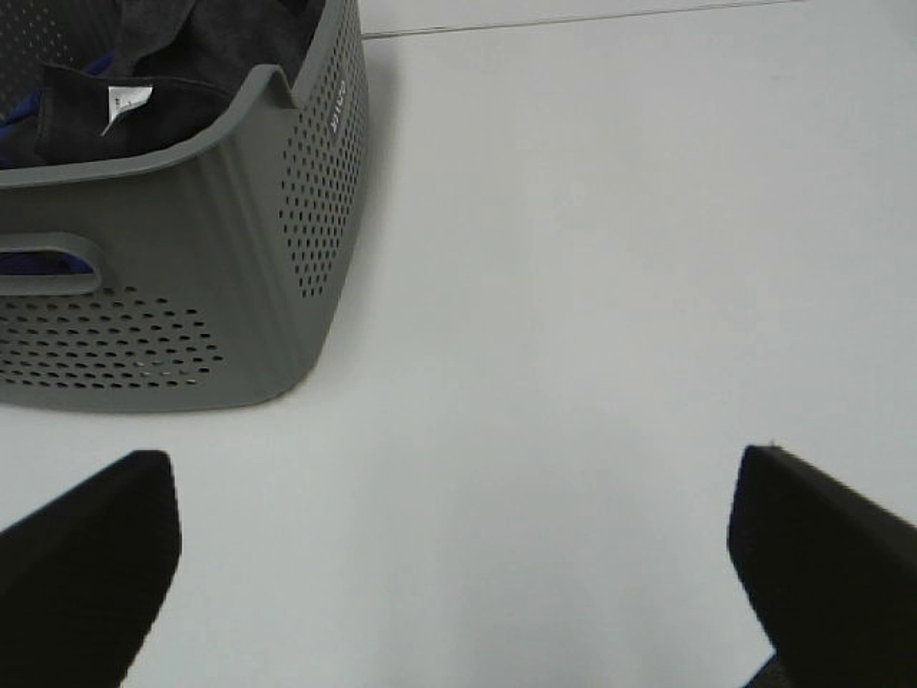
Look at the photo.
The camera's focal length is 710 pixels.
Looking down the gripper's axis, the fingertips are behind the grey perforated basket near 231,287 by twenty-two centimetres.
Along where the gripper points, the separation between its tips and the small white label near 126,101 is thirty-five centimetres.
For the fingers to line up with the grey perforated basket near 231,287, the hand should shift ten centimetres left.
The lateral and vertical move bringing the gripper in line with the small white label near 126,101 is twenty centimetres left and four centimetres up.
